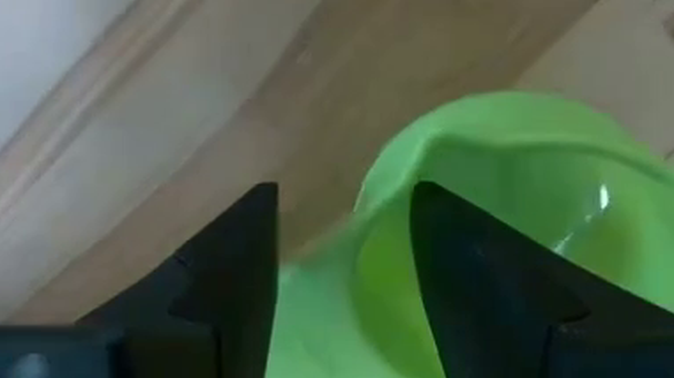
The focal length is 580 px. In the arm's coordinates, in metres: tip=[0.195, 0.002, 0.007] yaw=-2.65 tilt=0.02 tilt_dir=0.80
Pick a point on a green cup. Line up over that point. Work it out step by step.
Green cup: pixel (561, 212)
Where the gripper would land: (346, 162)
Offset right in the picture ≈ 0.040 m
Offset up in the picture ≈ 0.000 m
Picture right, in the arm's axes = (cos(yaw), sin(yaw)) = (cos(-2.65), sin(-2.65)) = (-0.882, -0.472)
Picture up, in the arm's axes = (-sin(yaw), cos(yaw)) = (0.472, -0.882)
Move = offset right * picture right + offset up * picture up = 0.040 * (-0.882, -0.472) + 0.000 * (0.472, -0.882) = (-0.035, -0.019) m
Goal = tip + move = (0.195, 0.002) + (-0.035, -0.019) = (0.160, -0.017) m
Length of the move = sqrt((-0.035)^2 + (-0.019)^2) = 0.040 m
Already lined up (within 0.02 m)? 0.040 >= 0.02, so no
